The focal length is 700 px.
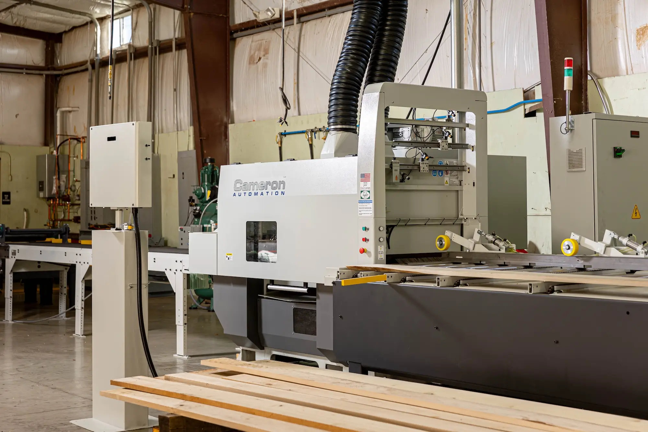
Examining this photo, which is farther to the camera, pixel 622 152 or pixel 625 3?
pixel 625 3

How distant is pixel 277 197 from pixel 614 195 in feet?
7.12

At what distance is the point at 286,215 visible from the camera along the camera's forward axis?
3.72 meters

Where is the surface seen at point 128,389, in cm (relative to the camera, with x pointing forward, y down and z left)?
(282, 70, 79)

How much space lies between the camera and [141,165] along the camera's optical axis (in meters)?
3.51

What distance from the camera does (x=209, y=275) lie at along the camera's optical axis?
613 centimetres

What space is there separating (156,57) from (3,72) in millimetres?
3076

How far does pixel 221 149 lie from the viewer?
8297mm

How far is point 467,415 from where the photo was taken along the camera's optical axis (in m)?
2.23

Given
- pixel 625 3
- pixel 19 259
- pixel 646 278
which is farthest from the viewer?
pixel 19 259

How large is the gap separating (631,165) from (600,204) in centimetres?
35

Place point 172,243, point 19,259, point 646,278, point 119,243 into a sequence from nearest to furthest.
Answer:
point 646,278 < point 119,243 < point 19,259 < point 172,243

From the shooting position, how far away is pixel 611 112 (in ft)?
17.0

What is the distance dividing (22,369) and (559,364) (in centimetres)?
395

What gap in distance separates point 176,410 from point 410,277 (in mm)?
1127

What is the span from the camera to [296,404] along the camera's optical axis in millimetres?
2420

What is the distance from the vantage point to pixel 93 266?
3.65 m

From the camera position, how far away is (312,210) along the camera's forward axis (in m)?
3.58

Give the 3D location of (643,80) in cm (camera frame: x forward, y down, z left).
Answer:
(501, -97, -230)

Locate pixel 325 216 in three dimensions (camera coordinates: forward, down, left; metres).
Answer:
(3.52, 0.00, -0.01)

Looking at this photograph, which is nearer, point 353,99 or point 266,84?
point 353,99

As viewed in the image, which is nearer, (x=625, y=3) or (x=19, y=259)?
(x=625, y=3)

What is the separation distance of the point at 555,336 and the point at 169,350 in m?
3.91
